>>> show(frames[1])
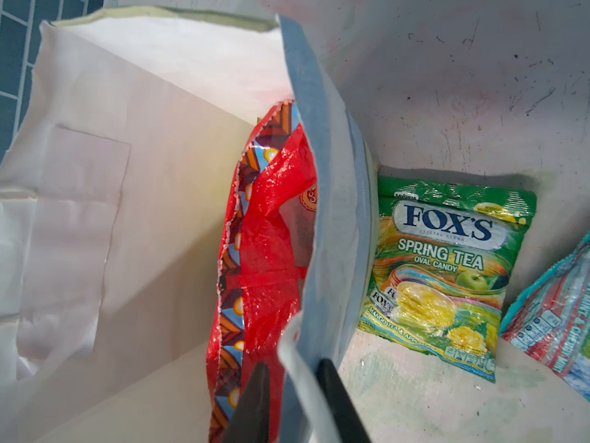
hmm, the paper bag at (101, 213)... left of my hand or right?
Left.
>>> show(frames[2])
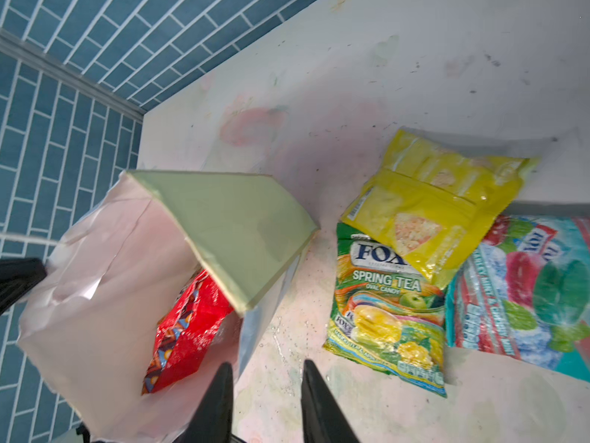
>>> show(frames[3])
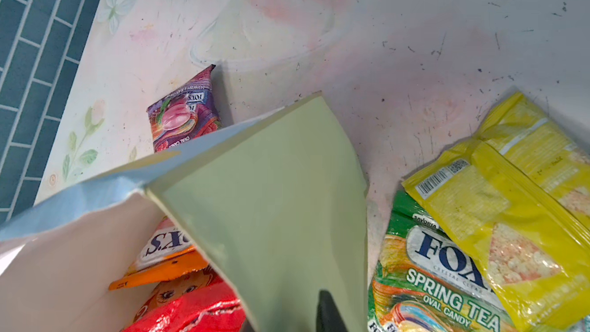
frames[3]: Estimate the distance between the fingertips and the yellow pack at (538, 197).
232 mm.
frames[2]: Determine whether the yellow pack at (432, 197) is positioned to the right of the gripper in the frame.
Yes.
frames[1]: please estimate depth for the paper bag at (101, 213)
167 mm.
